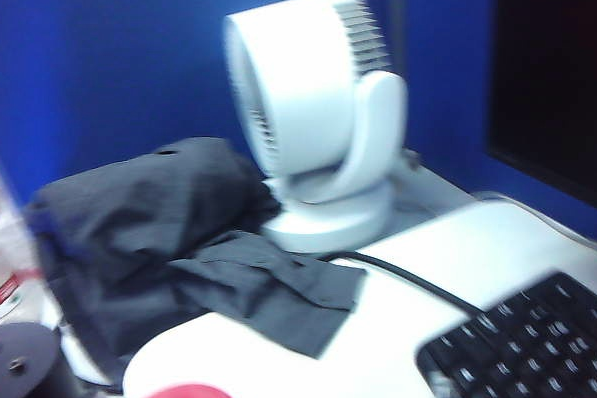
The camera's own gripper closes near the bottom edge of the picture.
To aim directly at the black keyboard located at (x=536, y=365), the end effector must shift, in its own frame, down.
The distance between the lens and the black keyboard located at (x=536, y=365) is 330 mm.
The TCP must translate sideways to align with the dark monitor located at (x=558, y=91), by 164 mm right.
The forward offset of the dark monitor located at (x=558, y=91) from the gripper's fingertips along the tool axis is 235 mm.
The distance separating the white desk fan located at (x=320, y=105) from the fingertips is 413 mm.
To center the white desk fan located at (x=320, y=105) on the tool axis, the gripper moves 10 mm right and 71 mm down.
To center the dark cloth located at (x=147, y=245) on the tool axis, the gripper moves 161 mm left and 181 mm down.
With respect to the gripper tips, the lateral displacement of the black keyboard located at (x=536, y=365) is 168 mm right.
